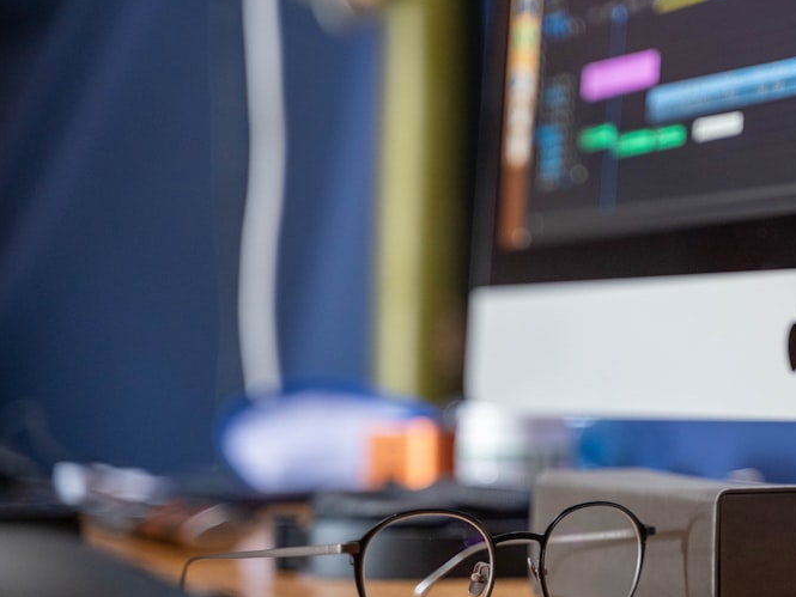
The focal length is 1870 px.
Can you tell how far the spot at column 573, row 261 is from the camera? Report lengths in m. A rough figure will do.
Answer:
0.87 meters, roughly.
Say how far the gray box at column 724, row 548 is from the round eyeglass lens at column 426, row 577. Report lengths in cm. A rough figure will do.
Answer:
I get 17 centimeters.
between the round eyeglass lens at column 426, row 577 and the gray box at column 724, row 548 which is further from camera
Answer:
The round eyeglass lens sits farther back.
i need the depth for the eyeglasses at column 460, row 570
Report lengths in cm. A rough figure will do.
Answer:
Estimated at 72 centimeters.
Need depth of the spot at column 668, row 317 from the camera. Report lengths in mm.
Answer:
Maybe 808 millimeters.
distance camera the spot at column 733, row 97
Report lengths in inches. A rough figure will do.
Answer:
I'd estimate 30 inches.
